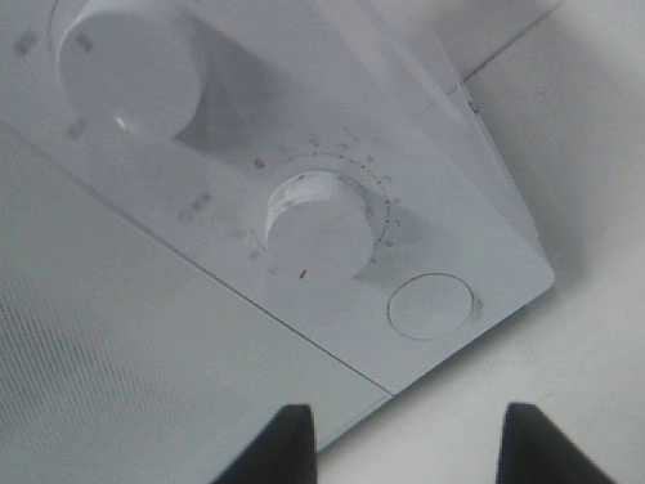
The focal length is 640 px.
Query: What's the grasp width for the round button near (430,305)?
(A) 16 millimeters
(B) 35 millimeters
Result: (B) 35 millimeters
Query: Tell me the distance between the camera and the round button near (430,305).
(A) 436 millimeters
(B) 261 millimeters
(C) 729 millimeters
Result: (B) 261 millimeters
